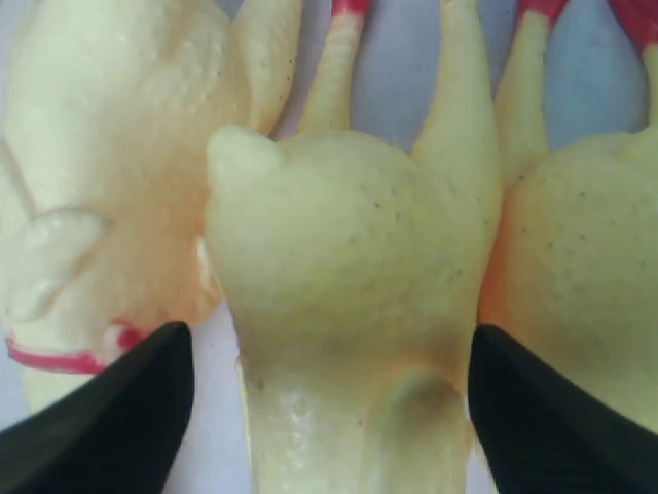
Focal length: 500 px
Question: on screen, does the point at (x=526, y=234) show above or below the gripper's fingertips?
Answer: The point at (x=526, y=234) appears above the gripper's fingertips in the image.

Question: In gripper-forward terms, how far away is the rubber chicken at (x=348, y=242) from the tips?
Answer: 0.7cm ahead.

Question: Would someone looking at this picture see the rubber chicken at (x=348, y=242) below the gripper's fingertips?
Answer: No.

